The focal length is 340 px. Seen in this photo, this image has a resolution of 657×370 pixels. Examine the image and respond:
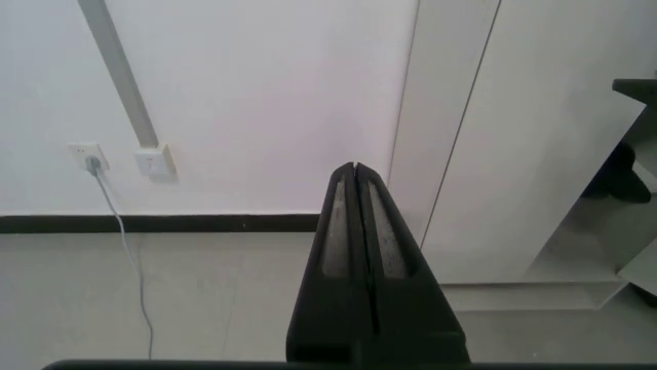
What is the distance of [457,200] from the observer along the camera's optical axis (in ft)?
1.451

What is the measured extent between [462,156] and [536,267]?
385mm

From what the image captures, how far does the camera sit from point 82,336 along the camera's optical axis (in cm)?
62.7

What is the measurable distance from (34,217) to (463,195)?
0.878 metres

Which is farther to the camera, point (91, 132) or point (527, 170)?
point (91, 132)

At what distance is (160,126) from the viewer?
602 mm

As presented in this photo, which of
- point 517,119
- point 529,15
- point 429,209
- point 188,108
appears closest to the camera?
point 529,15

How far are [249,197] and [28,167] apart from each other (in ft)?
1.421

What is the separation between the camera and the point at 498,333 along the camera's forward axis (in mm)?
656

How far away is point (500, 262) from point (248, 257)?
0.504m

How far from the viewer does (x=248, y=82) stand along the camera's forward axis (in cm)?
55.6

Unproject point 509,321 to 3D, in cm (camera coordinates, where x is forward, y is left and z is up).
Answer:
(67.5, -38.2, -27.2)

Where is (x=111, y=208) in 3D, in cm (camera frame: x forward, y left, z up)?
(71.5, 46.5, -4.0)

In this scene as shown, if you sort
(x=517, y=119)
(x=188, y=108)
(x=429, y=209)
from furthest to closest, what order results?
(x=188, y=108), (x=429, y=209), (x=517, y=119)

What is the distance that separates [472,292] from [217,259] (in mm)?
557

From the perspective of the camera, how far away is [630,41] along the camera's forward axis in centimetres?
31.0

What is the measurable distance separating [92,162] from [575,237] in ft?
3.202

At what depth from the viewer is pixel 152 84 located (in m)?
0.550

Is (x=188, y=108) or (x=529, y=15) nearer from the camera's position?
(x=529, y=15)

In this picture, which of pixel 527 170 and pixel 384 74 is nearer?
pixel 527 170

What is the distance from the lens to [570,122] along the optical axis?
36.8 cm

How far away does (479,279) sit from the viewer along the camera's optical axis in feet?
1.937

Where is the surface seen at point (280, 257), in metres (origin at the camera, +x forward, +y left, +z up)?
(0.744, 0.100, -0.152)
